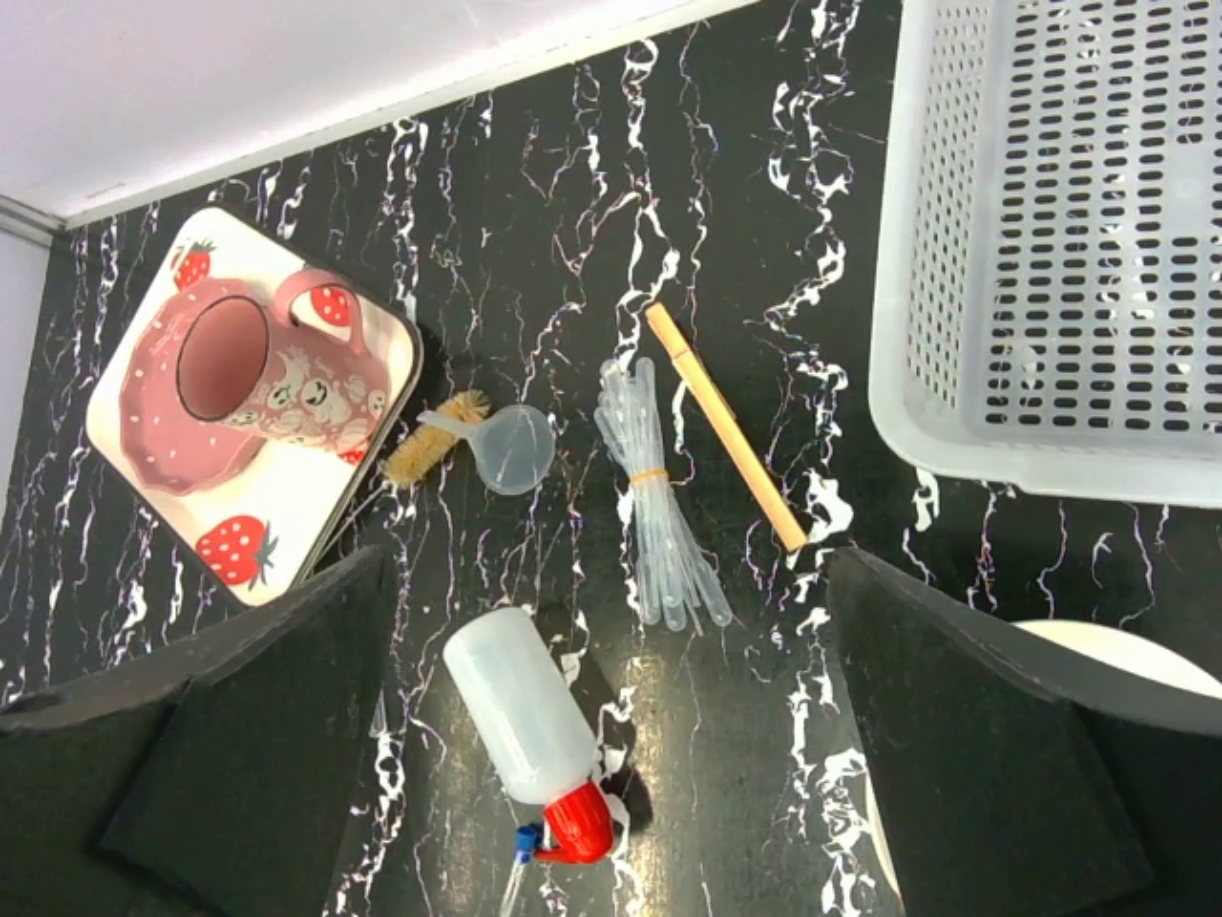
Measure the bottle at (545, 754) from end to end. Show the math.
Real span ≈ 14.8 cm
Edges: (481, 618), (595, 860)
Span in the image = √((595 − 481)² + (860 − 618)²) = 268 px
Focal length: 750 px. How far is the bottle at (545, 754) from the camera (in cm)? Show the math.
Distance from the camera = focal length × real span ÷ span in the image = 750 × 14.8 ÷ 268 = 41.4 cm
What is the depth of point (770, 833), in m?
0.407
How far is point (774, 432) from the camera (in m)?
0.448
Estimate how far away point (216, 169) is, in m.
0.731
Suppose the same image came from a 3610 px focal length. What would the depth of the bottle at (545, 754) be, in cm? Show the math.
Distance from the camera = focal length × real span ÷ span in the image = 3610 × 14.8 ÷ 268 = 199.4 cm
